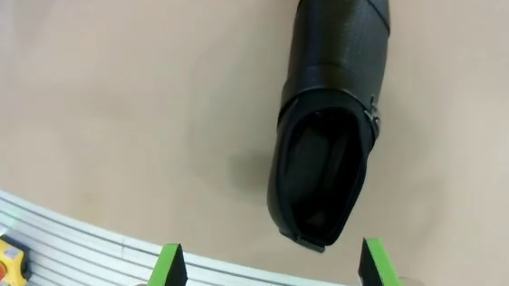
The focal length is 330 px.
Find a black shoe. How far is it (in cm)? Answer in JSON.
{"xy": [305, 207], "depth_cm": 27.9}
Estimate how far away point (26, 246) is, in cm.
51.1
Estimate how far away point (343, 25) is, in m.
0.235
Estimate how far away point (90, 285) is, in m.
0.529
